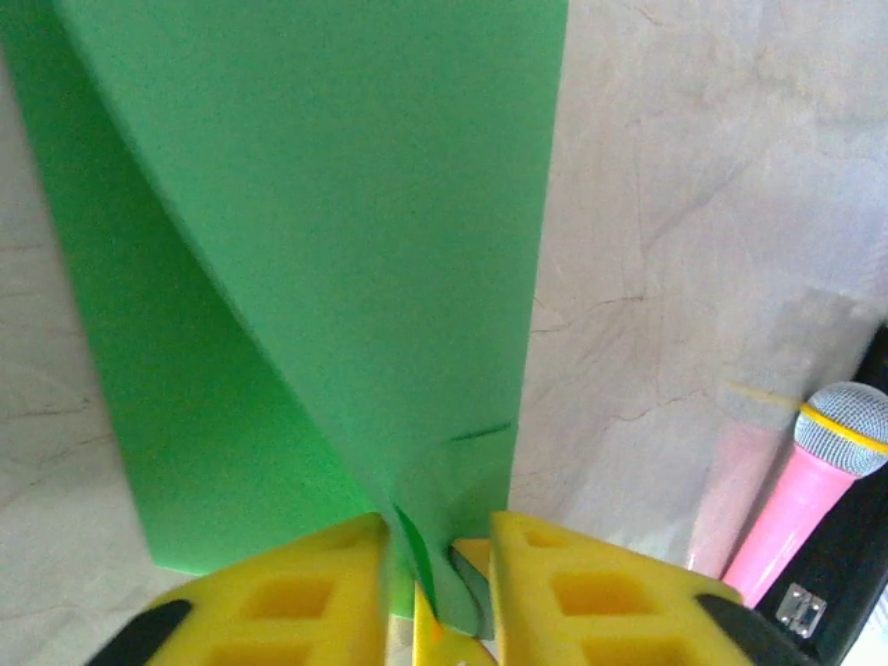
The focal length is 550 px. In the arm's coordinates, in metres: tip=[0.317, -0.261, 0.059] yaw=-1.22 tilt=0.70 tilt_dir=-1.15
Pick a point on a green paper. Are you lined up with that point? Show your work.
Green paper: at (343, 156)
Going straight down, the gripper lands at: (341, 454)
Offset right in the picture ≈ 0.007 m
Offset up in the picture ≈ 0.060 m
Picture right, in the arm's axes = (cos(yaw), sin(yaw)) = (cos(-1.22), sin(-1.22)) = (0.344, -0.939)
Picture up, in the arm's axes = (-sin(yaw), cos(yaw)) = (0.939, 0.344)
Move = offset right * picture right + offset up * picture up = 0.007 * (0.344, -0.939) + 0.060 * (0.939, 0.344) = (0.059, 0.014) m
Target = tip + move = (0.317, -0.261) + (0.059, 0.014) = (0.376, -0.247) m
Length of the move = sqrt(0.059^2 + 0.014^2) = 0.061 m
Lined up (within 0.02 m)? 0.061 >= 0.02, so no
